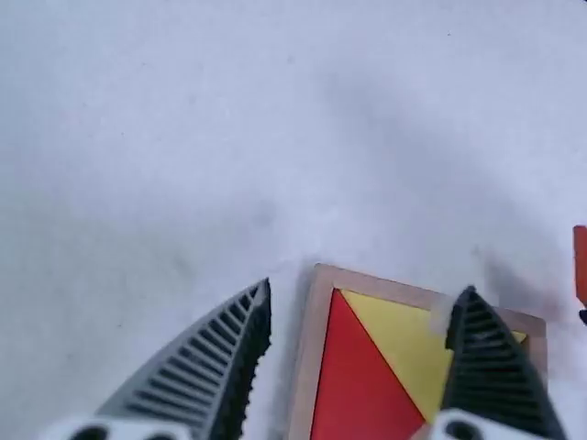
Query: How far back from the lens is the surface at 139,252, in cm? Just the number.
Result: 17.7
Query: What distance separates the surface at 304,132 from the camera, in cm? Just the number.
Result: 21.2
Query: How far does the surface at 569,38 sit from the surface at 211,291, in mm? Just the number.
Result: 286
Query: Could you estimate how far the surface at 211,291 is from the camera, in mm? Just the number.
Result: 178
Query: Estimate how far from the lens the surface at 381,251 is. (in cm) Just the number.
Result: 20.1
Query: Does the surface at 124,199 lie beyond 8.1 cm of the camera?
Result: Yes
